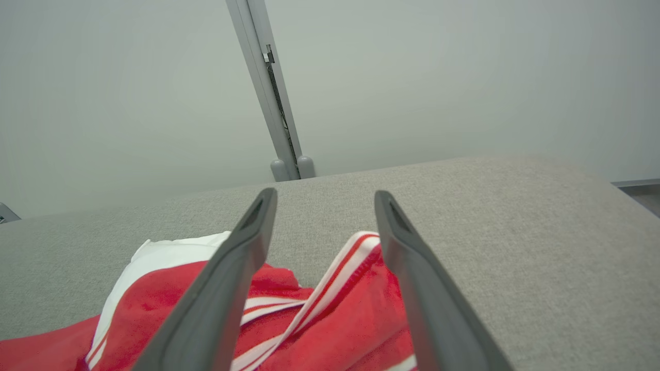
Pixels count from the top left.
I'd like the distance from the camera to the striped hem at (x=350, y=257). roughly 15.3 cm
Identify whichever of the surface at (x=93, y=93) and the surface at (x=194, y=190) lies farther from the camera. the surface at (x=194, y=190)
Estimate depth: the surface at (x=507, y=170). roughly 30.3 cm
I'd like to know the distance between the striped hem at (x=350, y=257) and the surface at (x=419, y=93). roughly 47.7 cm
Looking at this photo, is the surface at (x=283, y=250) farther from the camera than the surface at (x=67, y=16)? no
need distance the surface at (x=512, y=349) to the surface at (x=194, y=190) roughly 73.8 cm
